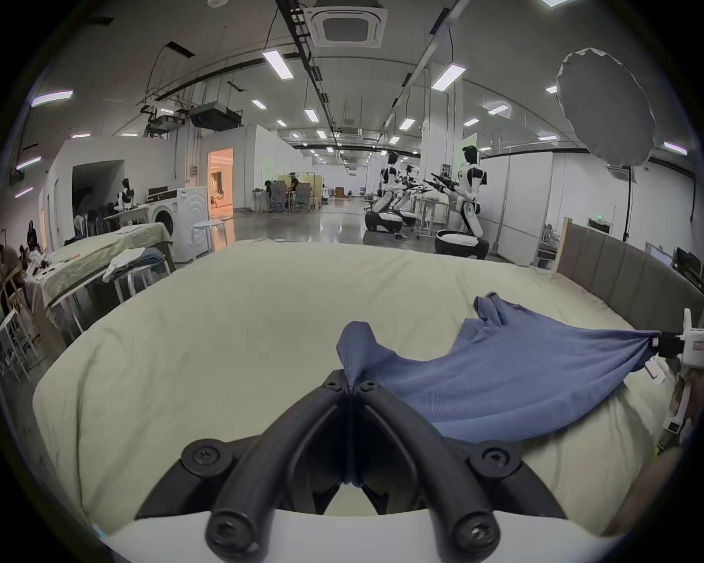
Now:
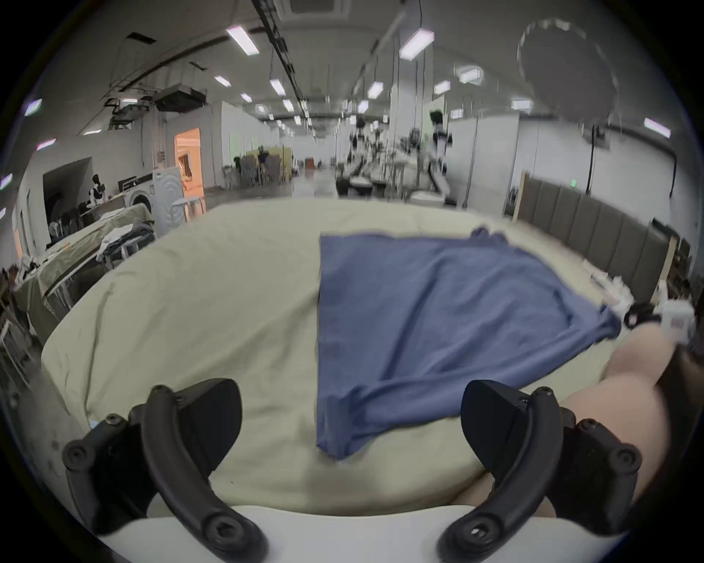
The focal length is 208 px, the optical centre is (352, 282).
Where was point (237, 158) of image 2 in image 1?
[268, 182]
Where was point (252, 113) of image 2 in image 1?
[286, 139]
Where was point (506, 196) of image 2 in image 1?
[539, 238]
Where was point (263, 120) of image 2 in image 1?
[296, 147]
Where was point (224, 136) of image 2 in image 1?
[257, 159]
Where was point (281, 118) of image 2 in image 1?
[314, 146]
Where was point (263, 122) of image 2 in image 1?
[297, 149]
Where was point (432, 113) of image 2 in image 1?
[465, 150]
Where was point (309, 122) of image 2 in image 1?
[341, 152]
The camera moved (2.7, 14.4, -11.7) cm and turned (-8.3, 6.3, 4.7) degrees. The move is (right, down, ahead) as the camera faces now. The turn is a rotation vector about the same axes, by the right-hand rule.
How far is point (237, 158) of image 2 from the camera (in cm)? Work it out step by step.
In image 1: (268, 182)
Lens distortion: too large to triangulate
Depth by eye ≈ 525.7 cm
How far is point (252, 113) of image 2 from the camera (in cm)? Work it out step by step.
In image 1: (286, 139)
Lens distortion: too large to triangulate
Depth by eye ≈ 565.8 cm
